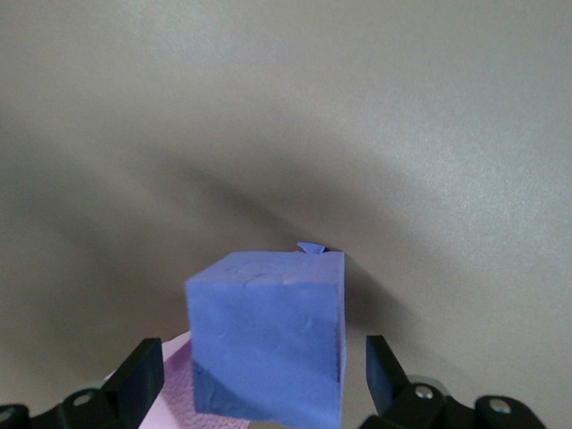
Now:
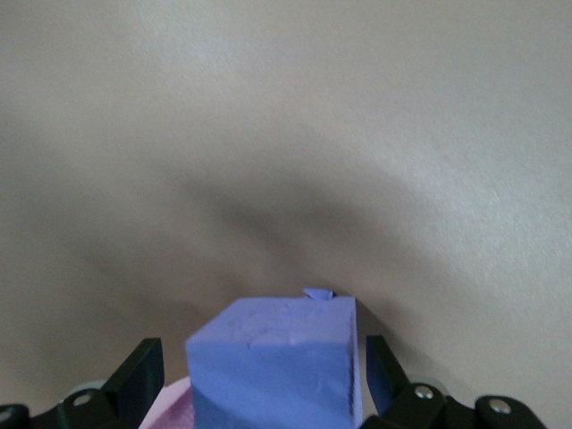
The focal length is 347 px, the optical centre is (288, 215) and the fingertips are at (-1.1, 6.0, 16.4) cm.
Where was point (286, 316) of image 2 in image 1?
[279, 265]
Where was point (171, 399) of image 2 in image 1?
[172, 351]
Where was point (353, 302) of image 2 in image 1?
[342, 256]
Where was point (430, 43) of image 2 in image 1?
out of view
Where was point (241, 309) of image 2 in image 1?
[237, 259]
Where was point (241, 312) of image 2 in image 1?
[237, 261]
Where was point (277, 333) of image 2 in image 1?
[271, 276]
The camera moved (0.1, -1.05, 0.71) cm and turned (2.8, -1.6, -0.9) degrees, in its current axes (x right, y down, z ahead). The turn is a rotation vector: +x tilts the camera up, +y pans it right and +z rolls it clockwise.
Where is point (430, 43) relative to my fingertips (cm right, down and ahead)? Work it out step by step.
In image 1: out of view, so can't triangulate
Estimated depth ~ 15.6 cm
Right of the camera ~ 6.5 cm
Down from the camera ~ -7.9 cm
From the fingertips = (right, down, depth) - fingertips = (6.5, -7.9, 15.6) - (-1.1, 6.0, 16.4) = (7.6, -13.9, -0.8) cm
Between the fingers? no
